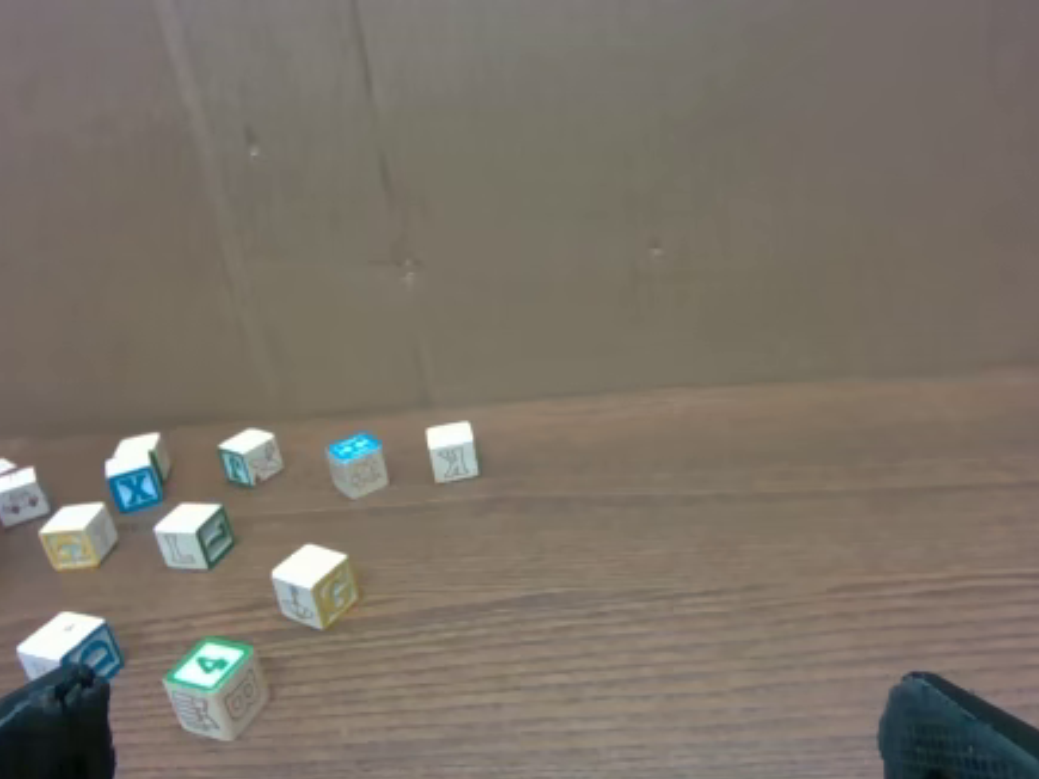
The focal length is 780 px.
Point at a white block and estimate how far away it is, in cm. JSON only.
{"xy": [316, 589], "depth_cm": 39.4}
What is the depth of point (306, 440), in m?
0.627
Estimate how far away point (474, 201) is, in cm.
58.1
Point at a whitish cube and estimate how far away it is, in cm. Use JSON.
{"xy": [194, 534], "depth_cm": 45.9}
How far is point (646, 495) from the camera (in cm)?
48.6
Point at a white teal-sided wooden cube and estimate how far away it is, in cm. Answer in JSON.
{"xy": [216, 682], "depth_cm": 33.5}
